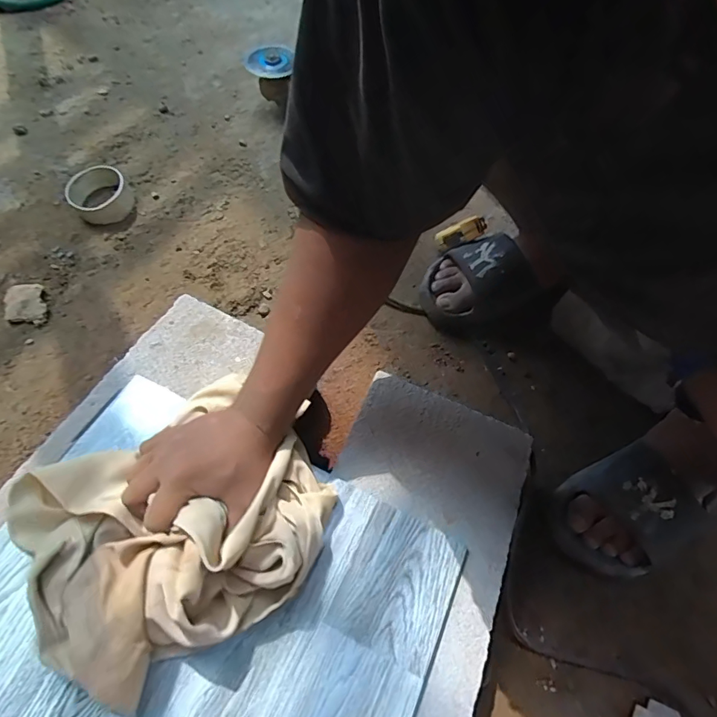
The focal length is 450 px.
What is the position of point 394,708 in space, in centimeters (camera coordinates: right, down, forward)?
(3.0, 29.2, 37.4)

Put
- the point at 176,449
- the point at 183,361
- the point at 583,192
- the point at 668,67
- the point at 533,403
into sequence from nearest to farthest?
the point at 668,67, the point at 583,192, the point at 176,449, the point at 183,361, the point at 533,403

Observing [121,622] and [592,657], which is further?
[592,657]

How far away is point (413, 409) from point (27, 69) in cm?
103.5

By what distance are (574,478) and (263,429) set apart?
39.1 cm

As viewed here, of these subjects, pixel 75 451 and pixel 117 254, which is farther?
pixel 117 254

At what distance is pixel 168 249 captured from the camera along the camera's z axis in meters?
0.70

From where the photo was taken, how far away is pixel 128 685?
0.33 metres

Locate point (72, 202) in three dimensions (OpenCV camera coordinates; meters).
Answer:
(-0.464, -0.254, 0.728)

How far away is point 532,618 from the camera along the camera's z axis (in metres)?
0.49

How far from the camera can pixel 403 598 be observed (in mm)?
416

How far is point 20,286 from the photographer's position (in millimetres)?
651

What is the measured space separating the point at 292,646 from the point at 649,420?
20.75 inches

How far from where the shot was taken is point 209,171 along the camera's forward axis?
0.78 m

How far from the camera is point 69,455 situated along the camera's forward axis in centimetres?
45.1

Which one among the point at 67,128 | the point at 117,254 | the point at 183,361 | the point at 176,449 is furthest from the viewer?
the point at 67,128

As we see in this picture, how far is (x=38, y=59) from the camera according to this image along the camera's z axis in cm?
91.5

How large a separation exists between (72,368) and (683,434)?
75.7 centimetres

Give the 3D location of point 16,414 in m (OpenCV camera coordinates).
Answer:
(-0.426, 0.069, 0.558)

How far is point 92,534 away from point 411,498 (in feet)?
0.96

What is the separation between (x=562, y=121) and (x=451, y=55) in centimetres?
5.9

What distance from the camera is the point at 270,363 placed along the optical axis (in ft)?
1.29

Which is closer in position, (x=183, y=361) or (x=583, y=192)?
(x=583, y=192)
